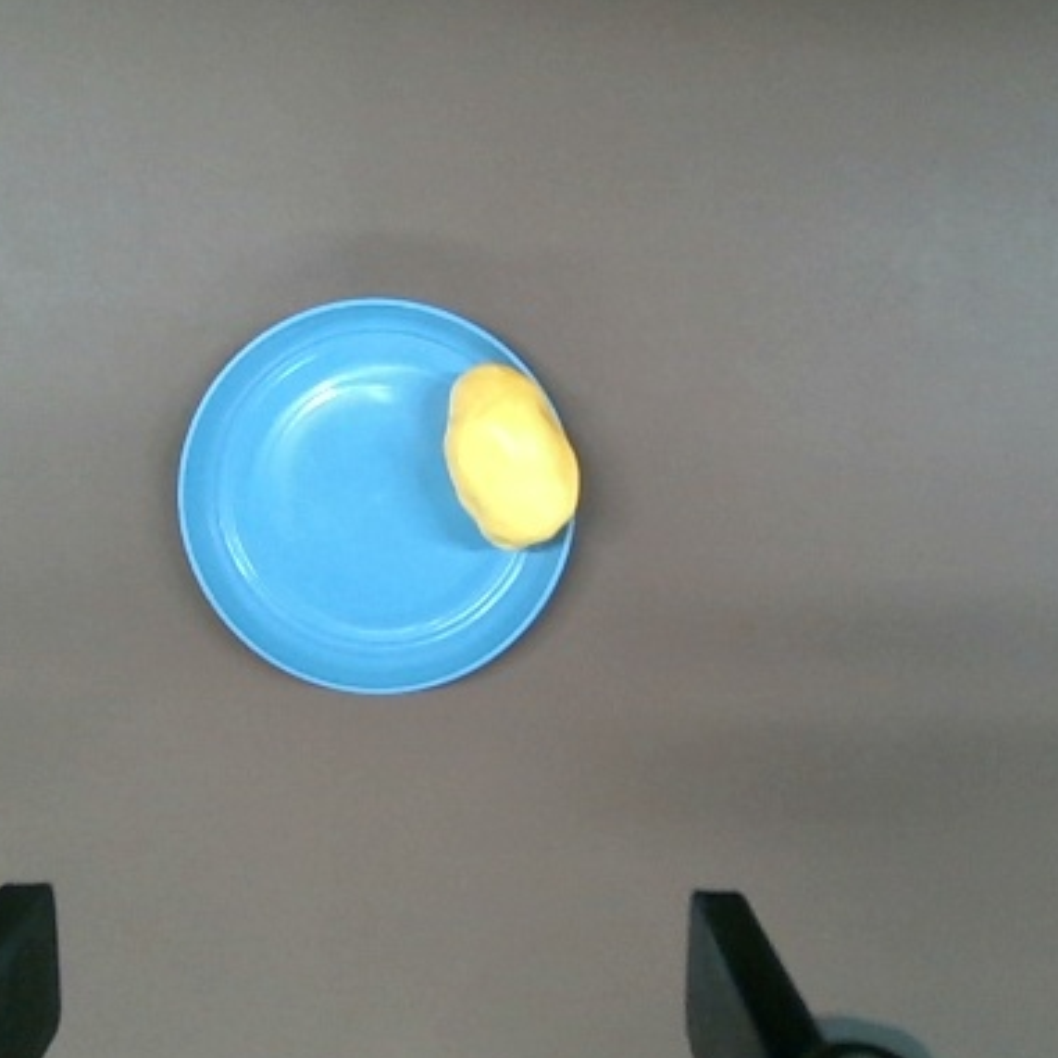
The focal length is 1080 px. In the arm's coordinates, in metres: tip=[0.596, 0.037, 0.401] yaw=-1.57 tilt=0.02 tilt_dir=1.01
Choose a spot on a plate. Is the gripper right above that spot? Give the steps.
Plate: pixel (331, 545)
Where the gripper would land: (441, 558)
Offset right in the picture ≈ -0.056 m
Offset up in the picture ≈ 0.007 m
Picture right, in the arm's axes = (cos(yaw), sin(yaw)) = (cos(-1.57), sin(-1.57)) = (0.001, -1.000)
Picture up, in the arm's axes = (-sin(yaw), cos(yaw)) = (1.000, 0.001)
Move = offset right · picture right + offset up · picture up = -0.056 · (0.001, -1.000) + 0.007 · (1.000, 0.001) = (0.007, 0.056) m
Target = tip + move = (0.596, 0.037) + (0.007, 0.056) = (0.603, 0.093) m
Length of the move = √(0.007² + 0.056²) = 0.056 m
Lined up (within 0.02 m)? 0.056 ≥ 0.02, so no
